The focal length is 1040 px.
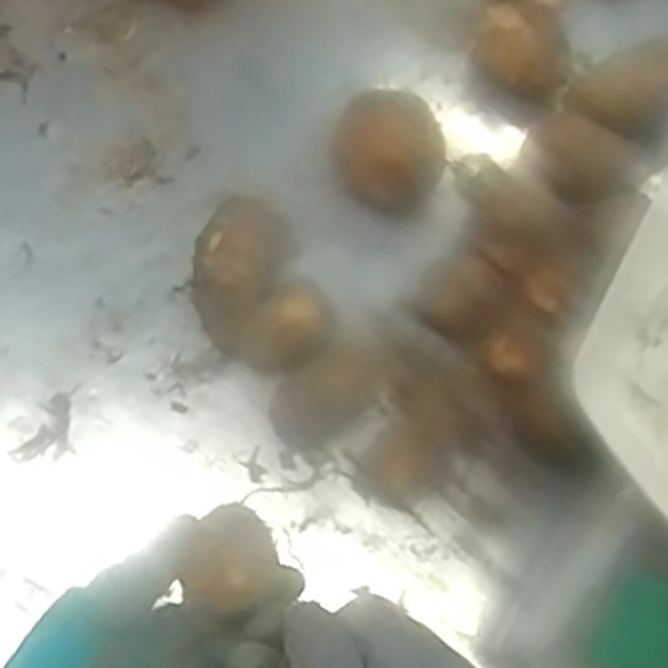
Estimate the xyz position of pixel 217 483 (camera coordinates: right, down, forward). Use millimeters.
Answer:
(-58, 74, 510)

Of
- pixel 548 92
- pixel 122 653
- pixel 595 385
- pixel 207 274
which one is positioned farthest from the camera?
pixel 548 92

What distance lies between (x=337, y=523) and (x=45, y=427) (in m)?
0.155

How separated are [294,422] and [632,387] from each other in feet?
0.563

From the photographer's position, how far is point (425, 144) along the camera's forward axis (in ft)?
1.756

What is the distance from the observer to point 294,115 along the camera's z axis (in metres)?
0.582

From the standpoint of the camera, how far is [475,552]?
0.510 meters

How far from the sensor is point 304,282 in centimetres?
52.7

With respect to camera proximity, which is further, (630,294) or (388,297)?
(388,297)

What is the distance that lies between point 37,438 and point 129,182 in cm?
15.0

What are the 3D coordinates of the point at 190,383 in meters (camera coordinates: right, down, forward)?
(-0.073, 0.026, 0.527)

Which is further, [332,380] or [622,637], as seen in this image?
[332,380]

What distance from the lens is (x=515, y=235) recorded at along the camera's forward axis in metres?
0.537

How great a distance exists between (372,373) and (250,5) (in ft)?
0.786

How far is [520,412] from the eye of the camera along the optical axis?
523mm

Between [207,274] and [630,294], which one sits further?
[207,274]

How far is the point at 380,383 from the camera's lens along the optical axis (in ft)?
1.716

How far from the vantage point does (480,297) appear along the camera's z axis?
533mm

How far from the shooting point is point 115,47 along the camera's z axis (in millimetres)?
601

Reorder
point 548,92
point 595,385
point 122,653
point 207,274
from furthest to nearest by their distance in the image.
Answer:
point 548,92
point 207,274
point 595,385
point 122,653

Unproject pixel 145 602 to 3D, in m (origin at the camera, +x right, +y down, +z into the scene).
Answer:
(-0.071, 0.101, 0.388)

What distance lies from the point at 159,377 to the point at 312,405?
0.266 feet

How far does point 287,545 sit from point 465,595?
89mm
